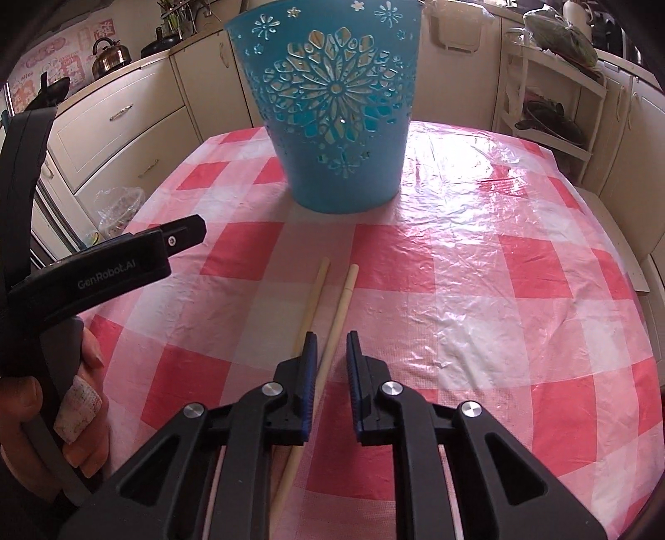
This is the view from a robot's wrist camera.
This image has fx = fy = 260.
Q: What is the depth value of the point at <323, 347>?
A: about 131 mm
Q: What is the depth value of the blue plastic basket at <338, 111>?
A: about 123 mm
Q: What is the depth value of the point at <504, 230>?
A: about 165 mm
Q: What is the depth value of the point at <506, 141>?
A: about 249 mm
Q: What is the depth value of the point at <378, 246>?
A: about 169 mm
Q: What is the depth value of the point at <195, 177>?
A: about 264 mm
